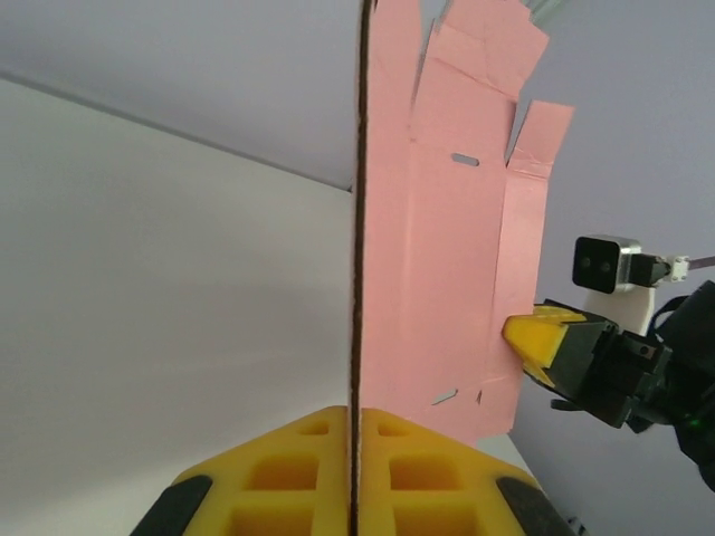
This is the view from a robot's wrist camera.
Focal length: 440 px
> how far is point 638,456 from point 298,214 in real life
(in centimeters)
64.1 centimeters
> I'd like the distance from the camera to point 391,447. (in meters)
0.073 meters
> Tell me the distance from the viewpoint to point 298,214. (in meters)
0.703 meters
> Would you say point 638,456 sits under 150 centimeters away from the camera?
yes
